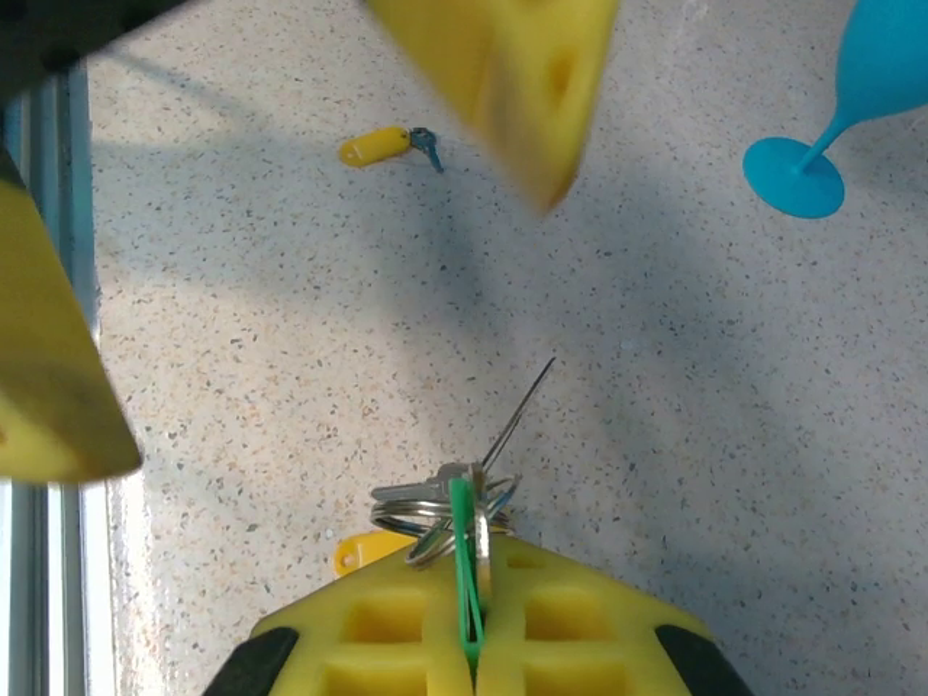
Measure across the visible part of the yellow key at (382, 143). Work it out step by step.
True size: about 4.9 cm
Edge pixels: (340, 158), (410, 135)
Apparent size = sqrt((410 - 340)^2 + (158 - 135)^2) = 74 px
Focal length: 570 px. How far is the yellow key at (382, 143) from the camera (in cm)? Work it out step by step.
Distance = focal length * true size / apparent size = 570 * 4.9 / 74 = 37.7 cm
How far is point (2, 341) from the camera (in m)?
0.067
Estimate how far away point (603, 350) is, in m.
0.328
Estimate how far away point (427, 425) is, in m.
0.297
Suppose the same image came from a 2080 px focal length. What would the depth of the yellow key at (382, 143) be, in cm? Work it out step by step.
Distance = focal length * true size / apparent size = 2080 * 4.9 / 74 = 137.7 cm
